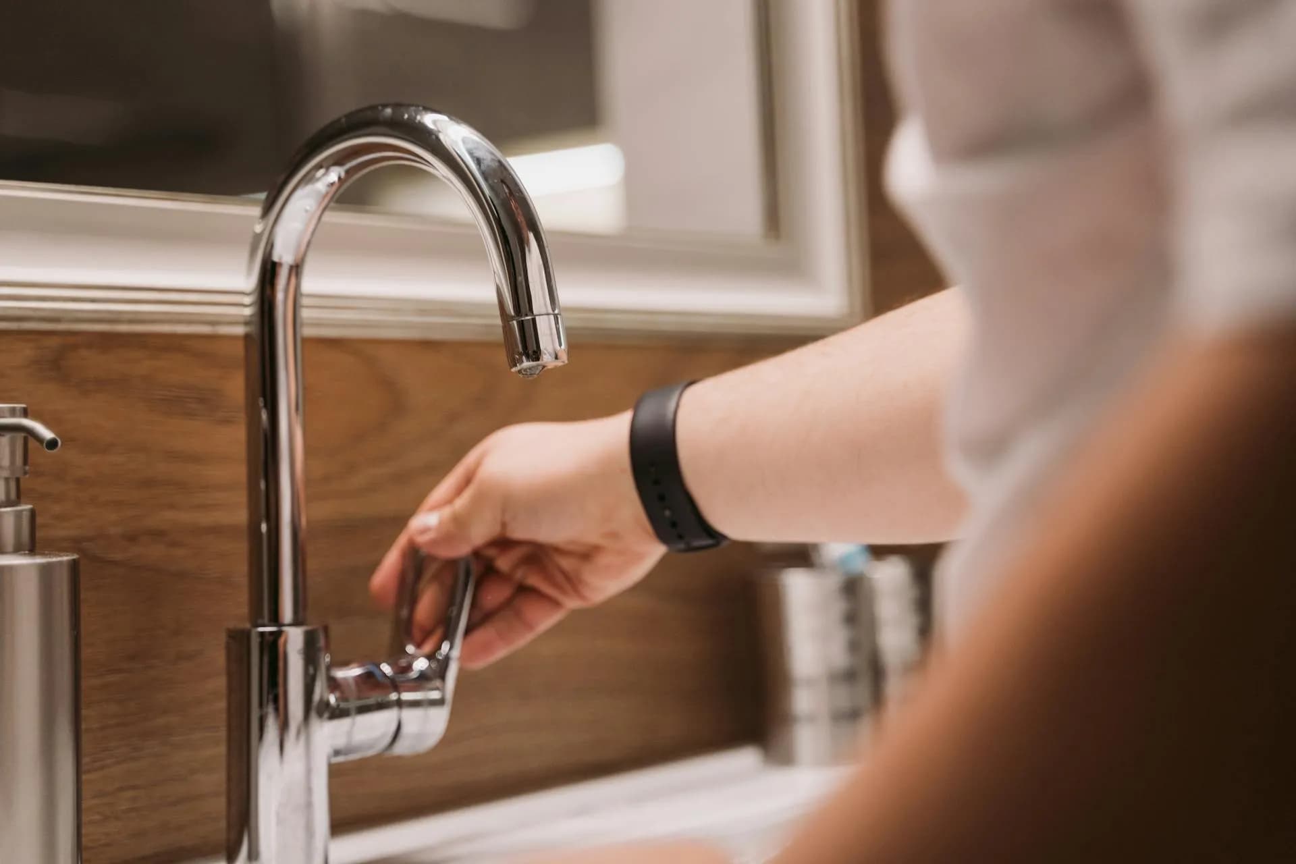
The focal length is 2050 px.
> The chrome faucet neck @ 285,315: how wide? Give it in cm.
Around 11.0 cm
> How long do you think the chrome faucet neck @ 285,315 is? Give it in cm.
Around 19.4 cm
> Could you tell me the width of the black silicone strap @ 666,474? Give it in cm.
Around 1.8 cm
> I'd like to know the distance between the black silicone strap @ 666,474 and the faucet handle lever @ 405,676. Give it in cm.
Around 13.2 cm
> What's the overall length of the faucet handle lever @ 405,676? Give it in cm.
Around 8.8 cm
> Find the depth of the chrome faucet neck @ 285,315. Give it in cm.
Around 74.5 cm
